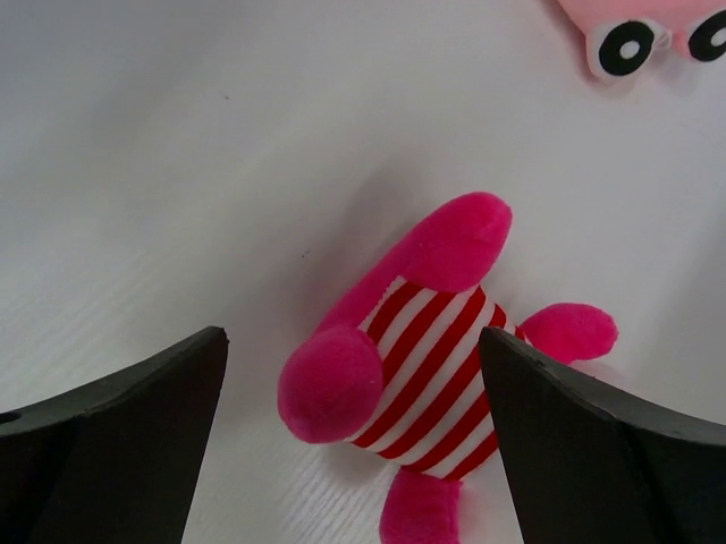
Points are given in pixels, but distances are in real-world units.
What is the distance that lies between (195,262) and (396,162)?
0.11 m

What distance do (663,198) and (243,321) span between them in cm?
27.7

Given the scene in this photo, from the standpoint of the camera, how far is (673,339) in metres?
0.28

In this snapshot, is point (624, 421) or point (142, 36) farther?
point (142, 36)

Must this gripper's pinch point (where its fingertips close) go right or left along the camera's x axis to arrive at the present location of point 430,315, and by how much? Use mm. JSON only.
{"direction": "right", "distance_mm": 30}

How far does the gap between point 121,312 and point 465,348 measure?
14.6 centimetres

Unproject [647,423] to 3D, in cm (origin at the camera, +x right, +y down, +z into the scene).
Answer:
(4.7, 2.4, 7.3)

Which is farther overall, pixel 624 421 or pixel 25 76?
pixel 25 76

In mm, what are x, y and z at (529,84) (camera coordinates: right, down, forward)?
(102, -117, 270)

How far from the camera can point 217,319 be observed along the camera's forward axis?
0.20 meters

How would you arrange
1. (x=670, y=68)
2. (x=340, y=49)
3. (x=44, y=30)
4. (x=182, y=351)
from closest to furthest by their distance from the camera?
(x=182, y=351) < (x=44, y=30) < (x=340, y=49) < (x=670, y=68)

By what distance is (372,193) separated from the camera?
0.23 meters

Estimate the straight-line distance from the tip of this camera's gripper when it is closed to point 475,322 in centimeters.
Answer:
5.6

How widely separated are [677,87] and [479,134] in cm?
17.1

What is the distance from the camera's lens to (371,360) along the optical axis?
15.7 cm

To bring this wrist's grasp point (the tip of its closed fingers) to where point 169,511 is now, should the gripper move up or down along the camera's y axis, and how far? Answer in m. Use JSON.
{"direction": "down", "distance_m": 0.036}

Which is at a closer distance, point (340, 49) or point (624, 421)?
point (624, 421)

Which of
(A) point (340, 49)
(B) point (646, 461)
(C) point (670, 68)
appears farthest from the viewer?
(C) point (670, 68)

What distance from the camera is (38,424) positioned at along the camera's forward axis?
71mm

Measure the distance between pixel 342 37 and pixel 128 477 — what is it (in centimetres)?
22.9

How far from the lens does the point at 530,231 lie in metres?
0.26

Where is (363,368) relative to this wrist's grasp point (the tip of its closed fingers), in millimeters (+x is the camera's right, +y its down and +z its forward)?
(4, 12, 4)

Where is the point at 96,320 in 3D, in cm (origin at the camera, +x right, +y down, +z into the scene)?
(-11.3, 1.9, 18.8)

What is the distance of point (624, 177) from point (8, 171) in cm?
33.3

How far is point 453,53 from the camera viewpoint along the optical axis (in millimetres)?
257

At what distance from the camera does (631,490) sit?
6.7 centimetres

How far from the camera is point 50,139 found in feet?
0.63
